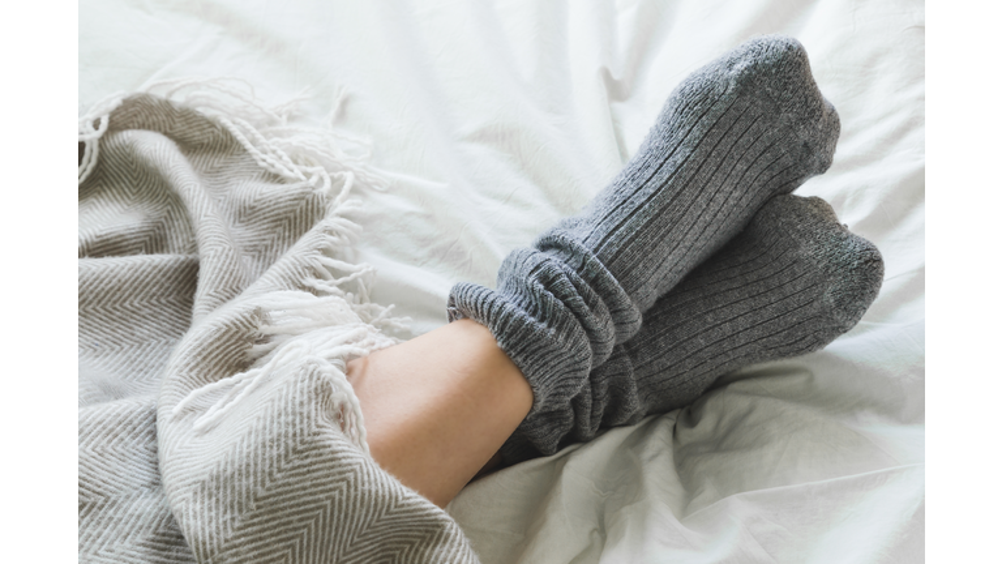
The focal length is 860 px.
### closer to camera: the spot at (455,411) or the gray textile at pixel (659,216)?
The spot at (455,411)

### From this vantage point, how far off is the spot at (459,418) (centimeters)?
About 49.7 centimeters

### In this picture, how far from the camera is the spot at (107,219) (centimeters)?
About 60.7 centimeters

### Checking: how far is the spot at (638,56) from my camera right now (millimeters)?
About 733 millimeters

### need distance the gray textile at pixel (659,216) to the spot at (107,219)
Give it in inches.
About 15.2 inches

